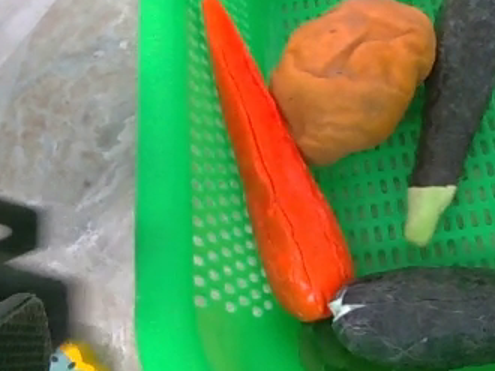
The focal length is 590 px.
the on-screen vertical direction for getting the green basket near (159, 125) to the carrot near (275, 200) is down
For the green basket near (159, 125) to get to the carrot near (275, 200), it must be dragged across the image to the right.
